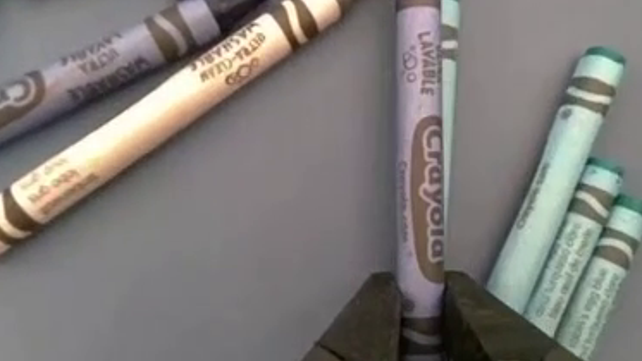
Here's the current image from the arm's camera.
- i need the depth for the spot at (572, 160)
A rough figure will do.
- I'd say 11 cm.
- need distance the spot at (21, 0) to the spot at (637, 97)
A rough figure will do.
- approx 12 cm
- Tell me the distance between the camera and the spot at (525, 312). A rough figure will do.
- Its depth is about 11 cm.
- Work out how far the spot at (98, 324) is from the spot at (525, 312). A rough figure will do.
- Roughly 8 cm in a straight line.
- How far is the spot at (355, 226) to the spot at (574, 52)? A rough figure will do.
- Roughly 6 cm.
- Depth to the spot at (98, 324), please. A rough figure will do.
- About 11 cm from the camera.
